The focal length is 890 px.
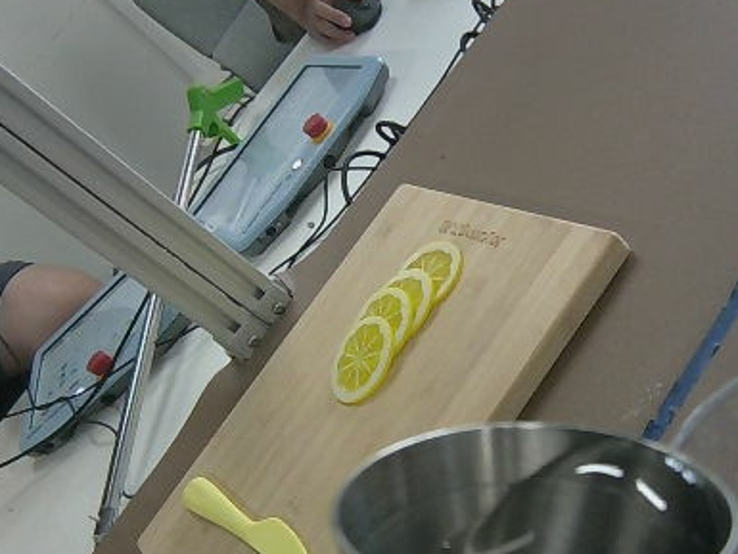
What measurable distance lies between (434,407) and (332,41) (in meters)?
0.923

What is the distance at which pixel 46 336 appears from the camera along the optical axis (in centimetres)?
141.8

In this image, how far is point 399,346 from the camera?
55.8 cm

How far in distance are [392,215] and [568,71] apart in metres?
0.168

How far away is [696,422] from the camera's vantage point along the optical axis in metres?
0.175

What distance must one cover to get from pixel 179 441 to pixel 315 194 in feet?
1.380

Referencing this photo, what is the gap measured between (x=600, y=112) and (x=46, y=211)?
1.245ft

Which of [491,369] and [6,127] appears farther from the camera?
[6,127]

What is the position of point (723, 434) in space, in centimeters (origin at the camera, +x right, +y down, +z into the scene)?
(7.3, 3.2, 17.8)

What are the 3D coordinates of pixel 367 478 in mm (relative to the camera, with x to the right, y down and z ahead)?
(0, 50, 221)

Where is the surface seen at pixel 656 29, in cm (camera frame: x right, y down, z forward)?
(19.9, -17.2, 61.1)

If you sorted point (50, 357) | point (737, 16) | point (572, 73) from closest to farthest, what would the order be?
point (737, 16) → point (572, 73) → point (50, 357)

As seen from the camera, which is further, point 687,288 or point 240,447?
point 240,447

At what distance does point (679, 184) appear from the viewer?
504 mm

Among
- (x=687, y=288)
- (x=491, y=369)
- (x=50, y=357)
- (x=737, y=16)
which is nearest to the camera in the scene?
(x=687, y=288)

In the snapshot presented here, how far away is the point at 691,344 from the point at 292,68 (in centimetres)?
106.2

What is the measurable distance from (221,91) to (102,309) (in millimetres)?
349

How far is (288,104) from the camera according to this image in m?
1.231

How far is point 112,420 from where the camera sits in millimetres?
1076

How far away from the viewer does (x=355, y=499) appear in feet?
0.712

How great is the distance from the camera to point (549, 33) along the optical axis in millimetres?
711

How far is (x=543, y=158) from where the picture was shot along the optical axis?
613 mm

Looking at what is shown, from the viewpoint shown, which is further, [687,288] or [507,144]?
[507,144]
